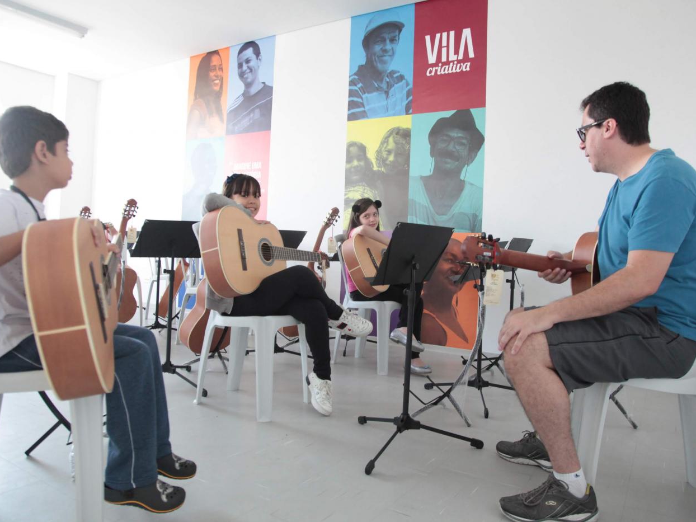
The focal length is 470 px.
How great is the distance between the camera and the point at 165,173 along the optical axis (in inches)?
240

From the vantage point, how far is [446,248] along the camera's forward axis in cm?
213

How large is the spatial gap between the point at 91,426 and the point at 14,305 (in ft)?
1.26

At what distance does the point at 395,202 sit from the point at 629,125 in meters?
2.84

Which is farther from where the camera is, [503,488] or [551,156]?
[551,156]

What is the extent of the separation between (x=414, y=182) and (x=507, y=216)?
0.87 metres

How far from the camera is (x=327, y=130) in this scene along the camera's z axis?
4814mm

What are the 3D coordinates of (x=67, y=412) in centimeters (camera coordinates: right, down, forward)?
(-134, 72, 227)

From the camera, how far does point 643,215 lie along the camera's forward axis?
4.51 feet

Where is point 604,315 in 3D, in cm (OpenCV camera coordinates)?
(78, 17, 144)

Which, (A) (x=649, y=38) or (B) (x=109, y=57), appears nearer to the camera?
(A) (x=649, y=38)

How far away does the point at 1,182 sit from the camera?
634cm

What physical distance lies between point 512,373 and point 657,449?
1.11 metres

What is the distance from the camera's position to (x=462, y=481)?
5.46 ft

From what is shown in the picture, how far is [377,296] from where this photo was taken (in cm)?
332

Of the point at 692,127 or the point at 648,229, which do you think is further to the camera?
the point at 692,127

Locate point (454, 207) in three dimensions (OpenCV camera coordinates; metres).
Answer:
(0.92, -0.46, 4.07)

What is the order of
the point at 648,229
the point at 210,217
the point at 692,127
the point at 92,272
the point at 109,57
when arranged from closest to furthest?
the point at 92,272
the point at 648,229
the point at 210,217
the point at 692,127
the point at 109,57

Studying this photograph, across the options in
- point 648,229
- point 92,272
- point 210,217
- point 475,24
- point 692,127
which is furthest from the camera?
point 475,24

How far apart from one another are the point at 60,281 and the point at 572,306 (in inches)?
51.5

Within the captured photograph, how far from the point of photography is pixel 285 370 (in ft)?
10.6

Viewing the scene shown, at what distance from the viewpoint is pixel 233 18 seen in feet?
16.0

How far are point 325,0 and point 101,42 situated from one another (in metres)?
3.07
